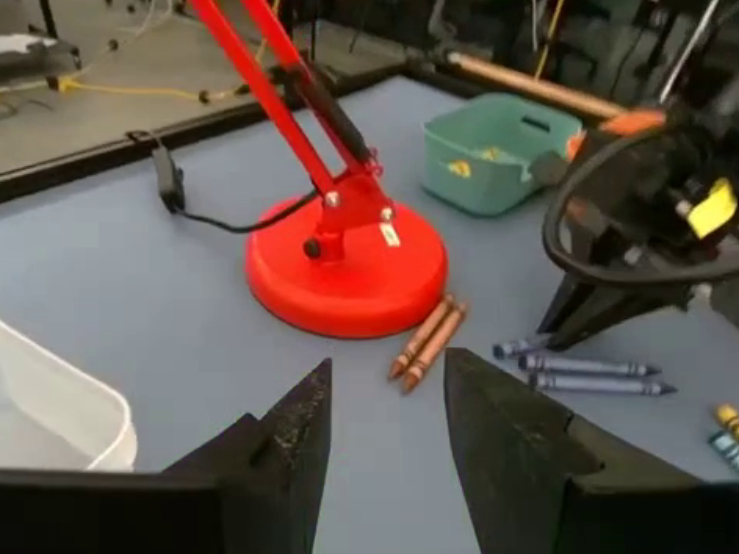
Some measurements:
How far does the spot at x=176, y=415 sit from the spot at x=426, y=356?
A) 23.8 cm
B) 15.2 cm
B
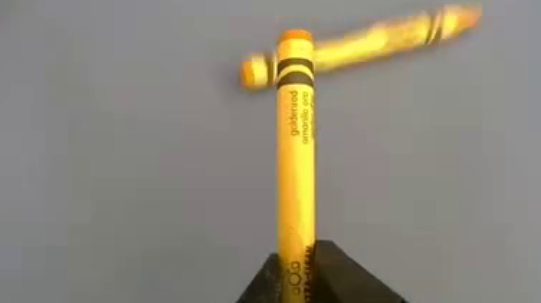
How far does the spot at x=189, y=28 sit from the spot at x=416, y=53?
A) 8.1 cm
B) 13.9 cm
A
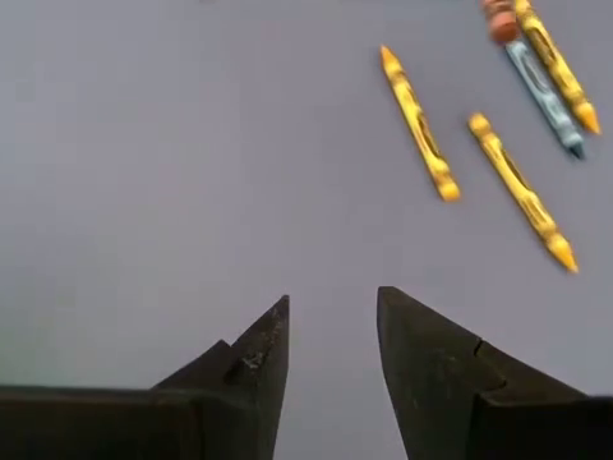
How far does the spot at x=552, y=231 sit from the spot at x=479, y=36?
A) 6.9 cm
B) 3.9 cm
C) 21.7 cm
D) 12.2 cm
D
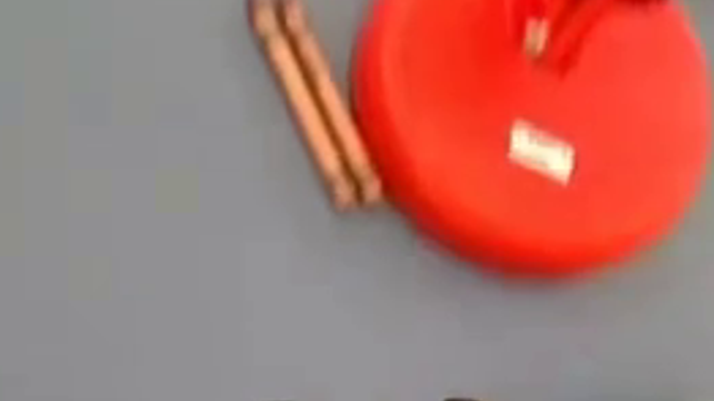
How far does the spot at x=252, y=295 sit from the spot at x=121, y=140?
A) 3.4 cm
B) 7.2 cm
B
